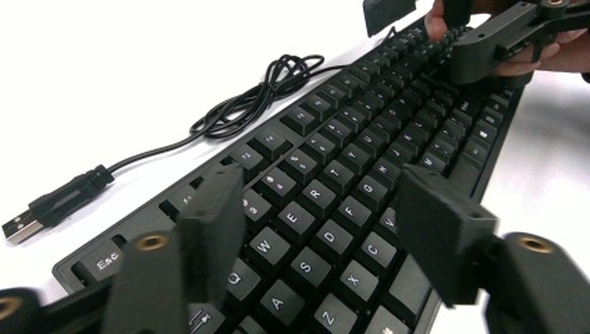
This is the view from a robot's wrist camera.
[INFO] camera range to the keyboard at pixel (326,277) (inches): 5
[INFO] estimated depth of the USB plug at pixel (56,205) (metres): 0.14
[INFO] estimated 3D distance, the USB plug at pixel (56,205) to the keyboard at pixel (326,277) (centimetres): 13
